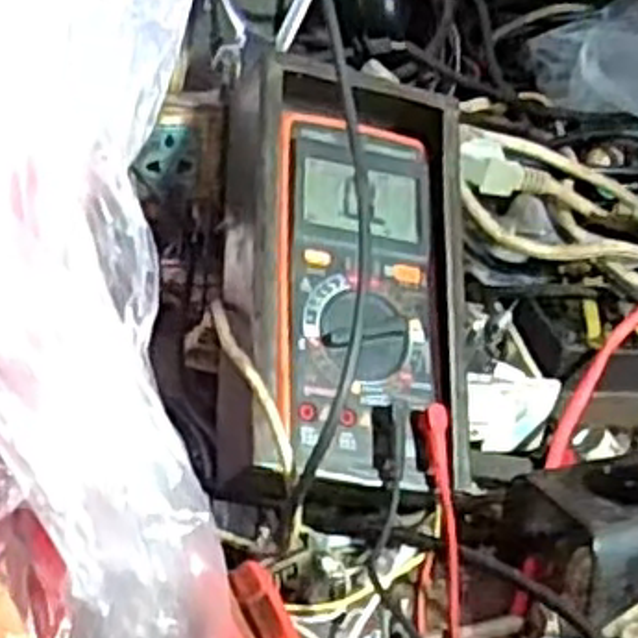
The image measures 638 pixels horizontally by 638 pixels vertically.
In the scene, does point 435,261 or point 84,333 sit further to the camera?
point 435,261

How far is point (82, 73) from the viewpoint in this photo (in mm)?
371

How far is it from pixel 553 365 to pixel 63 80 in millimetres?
327

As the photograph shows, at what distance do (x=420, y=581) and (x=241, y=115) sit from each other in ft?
0.757

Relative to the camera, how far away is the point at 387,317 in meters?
0.517

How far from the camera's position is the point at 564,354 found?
59.8 cm

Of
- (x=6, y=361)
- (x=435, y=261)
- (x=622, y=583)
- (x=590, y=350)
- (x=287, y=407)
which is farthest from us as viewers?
(x=590, y=350)

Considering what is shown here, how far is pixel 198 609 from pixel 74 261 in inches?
4.83

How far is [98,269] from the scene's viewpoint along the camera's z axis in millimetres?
377

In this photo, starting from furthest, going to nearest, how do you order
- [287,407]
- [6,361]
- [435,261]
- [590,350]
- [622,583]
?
[590,350], [435,261], [287,407], [622,583], [6,361]

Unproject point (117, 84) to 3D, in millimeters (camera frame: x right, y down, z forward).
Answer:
(-68, -79, 374)

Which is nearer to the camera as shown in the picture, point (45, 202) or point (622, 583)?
point (45, 202)

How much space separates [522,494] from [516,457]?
0.312 feet

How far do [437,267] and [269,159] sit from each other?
9.7 cm

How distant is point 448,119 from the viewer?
21.98 inches

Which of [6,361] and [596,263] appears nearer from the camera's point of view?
[6,361]

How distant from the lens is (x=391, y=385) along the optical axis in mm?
503

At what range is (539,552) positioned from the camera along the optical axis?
507 millimetres

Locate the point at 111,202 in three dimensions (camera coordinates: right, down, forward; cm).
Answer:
(-6.9, -3.9, 36.8)

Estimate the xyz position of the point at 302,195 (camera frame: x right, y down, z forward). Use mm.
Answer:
(-8, -58, 523)

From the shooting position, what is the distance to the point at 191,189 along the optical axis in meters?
0.577

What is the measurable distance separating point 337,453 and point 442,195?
0.146 meters

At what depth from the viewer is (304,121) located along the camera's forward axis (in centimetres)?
54.4
